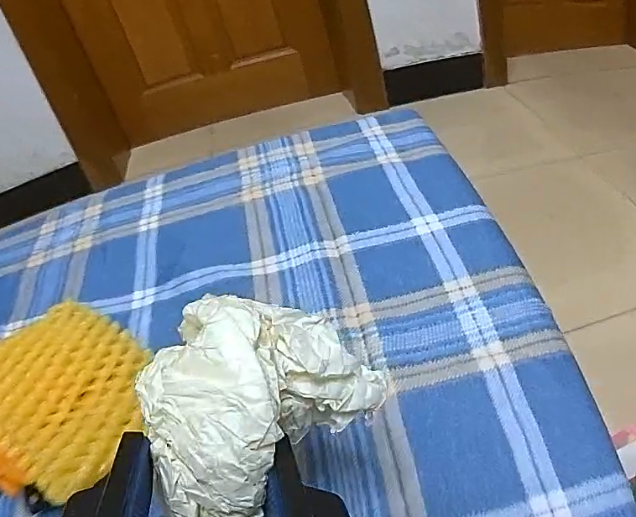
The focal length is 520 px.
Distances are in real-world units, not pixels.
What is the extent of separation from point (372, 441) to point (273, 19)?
63.80 inches

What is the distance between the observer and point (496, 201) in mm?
1168

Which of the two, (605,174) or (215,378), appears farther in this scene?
(605,174)

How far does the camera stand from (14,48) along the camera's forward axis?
120.9 centimetres

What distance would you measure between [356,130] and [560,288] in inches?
30.00

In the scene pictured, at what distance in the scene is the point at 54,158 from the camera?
1459 millimetres

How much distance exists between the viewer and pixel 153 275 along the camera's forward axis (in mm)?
270

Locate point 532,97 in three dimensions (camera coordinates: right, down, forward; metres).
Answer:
(0.703, -0.517, 1.513)

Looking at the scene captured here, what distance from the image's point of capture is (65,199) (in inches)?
61.12

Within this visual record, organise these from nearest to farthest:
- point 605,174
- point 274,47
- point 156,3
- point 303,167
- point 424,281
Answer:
point 424,281
point 303,167
point 605,174
point 156,3
point 274,47

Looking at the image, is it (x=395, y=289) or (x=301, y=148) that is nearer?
(x=395, y=289)

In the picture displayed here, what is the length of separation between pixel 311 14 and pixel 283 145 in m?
1.41

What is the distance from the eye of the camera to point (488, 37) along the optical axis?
150.7 cm

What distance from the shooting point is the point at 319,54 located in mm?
1657

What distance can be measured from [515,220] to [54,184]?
135.3cm

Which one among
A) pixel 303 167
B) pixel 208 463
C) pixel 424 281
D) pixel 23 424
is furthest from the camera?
pixel 303 167

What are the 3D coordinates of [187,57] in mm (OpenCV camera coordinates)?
(-401, -672, 1586)

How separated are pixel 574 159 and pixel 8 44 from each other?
1.57 meters

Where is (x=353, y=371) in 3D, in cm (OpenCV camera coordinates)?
(1.0, 2.9, 13.4)

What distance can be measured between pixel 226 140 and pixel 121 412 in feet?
5.08

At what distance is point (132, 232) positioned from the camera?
30.7 cm

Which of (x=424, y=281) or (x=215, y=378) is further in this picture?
(x=424, y=281)

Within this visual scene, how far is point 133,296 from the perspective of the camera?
26.1cm
